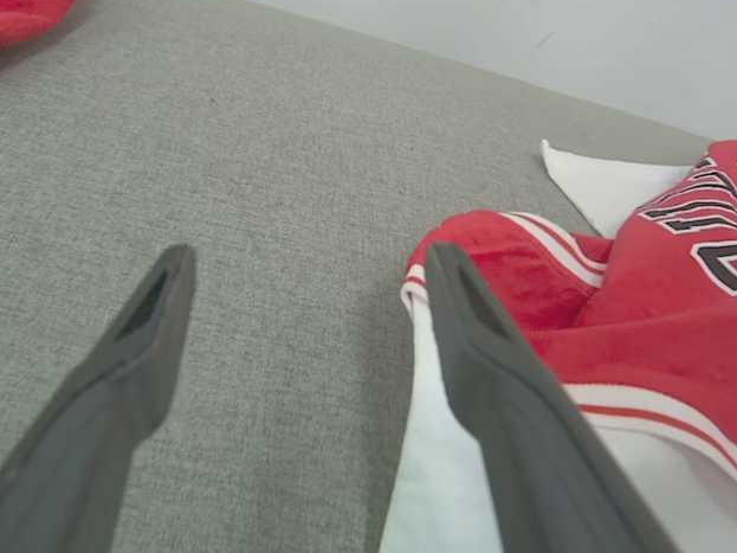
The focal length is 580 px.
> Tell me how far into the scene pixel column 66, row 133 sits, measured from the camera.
21 centimeters
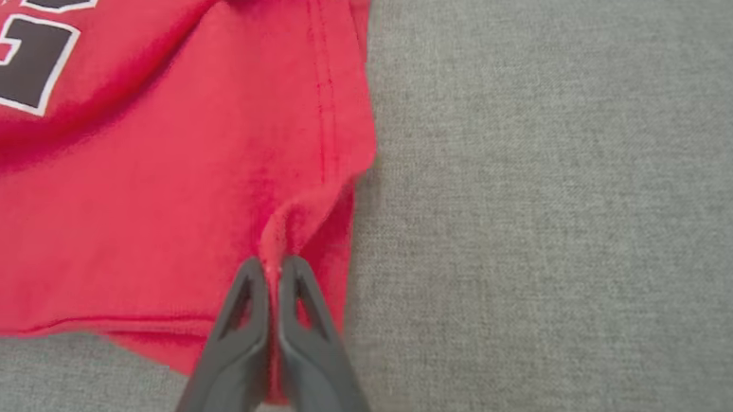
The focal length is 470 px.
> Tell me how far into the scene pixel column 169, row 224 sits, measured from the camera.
14 centimeters
